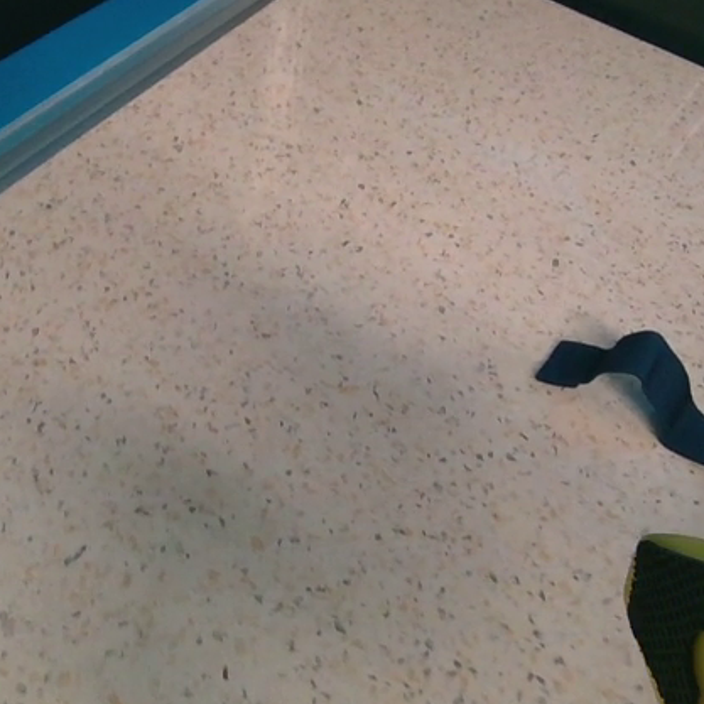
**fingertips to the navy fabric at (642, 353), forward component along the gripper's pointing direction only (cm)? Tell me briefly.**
15.0 cm ahead.

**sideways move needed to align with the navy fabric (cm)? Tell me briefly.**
Close to 12.8 cm right.

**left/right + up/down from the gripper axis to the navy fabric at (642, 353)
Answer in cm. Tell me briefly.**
It's 12.8 cm right and 4.8 cm down.

